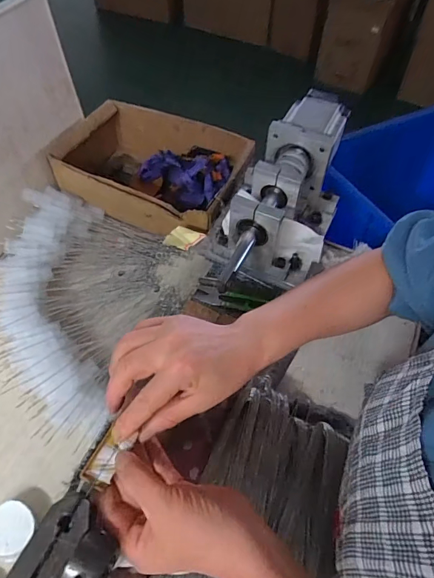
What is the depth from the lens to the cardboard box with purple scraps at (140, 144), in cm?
66.5
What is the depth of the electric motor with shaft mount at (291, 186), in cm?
54.2
